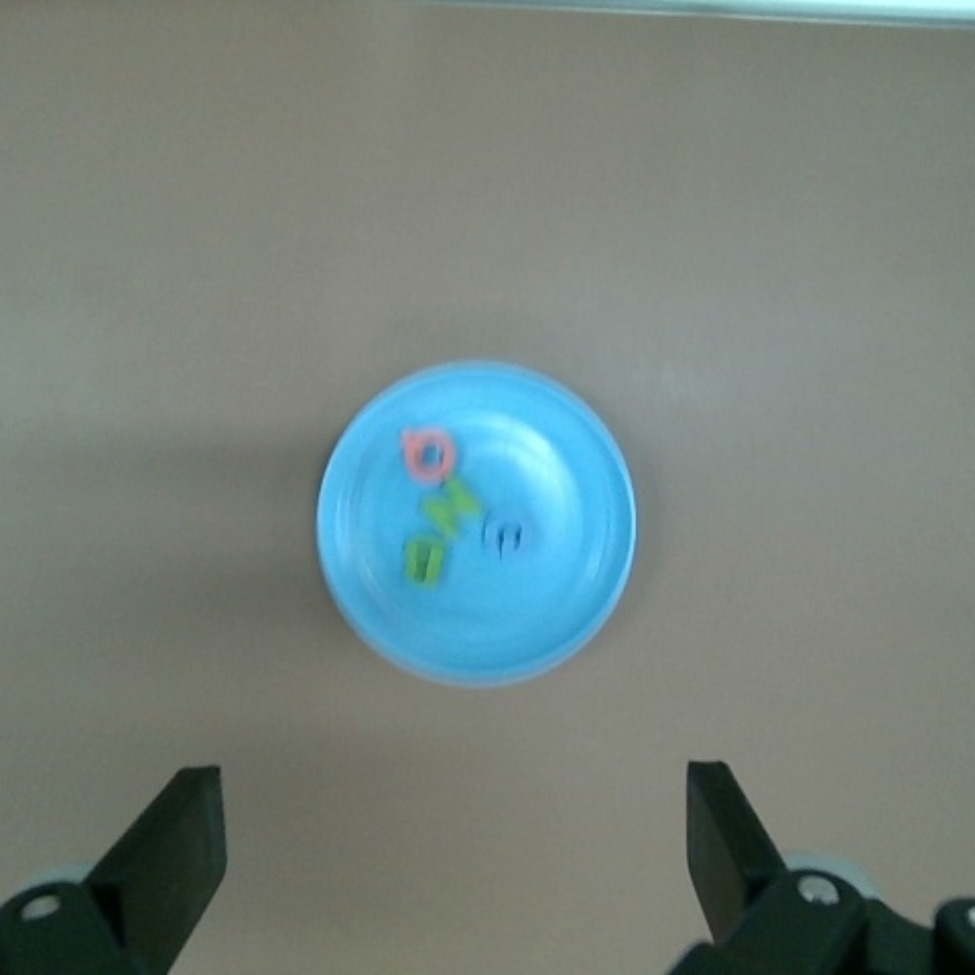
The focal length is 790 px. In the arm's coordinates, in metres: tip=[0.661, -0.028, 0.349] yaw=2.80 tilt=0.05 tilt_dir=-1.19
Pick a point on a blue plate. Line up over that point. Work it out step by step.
Blue plate: at (476, 512)
Going straight down, the gripper lands at: (502, 541)
Gap right in the picture ≈ -0.017 m
Gap up in the picture ≈ 0.018 m
Picture right, in the arm's axes = (cos(yaw), sin(yaw)) = (cos(2.80), sin(2.80)) = (-0.942, 0.335)
Picture up, in the arm's axes = (-sin(yaw), cos(yaw)) = (-0.335, -0.942)
Move = gap right × picture right + gap up × picture up = -0.017 × (-0.942, 0.335) + 0.018 × (-0.335, -0.942) = (0.010, -0.023) m
Target = tip + move = (0.661, -0.028) + (0.010, -0.023) = (0.671, -0.051) m
Length of the move = √(0.010² + (-0.023)²) = 0.025 m
Lined up already (within 0.02 m)? 0.025 ≥ 0.02, so no
